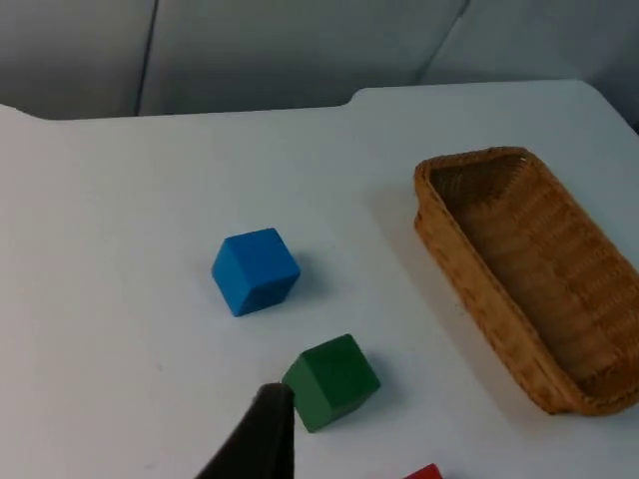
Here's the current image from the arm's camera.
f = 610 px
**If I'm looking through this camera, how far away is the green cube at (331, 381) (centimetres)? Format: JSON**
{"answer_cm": 46.0}

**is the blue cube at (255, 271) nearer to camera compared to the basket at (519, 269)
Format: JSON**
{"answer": true}

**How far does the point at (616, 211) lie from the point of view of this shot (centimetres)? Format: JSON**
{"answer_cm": 83.4}

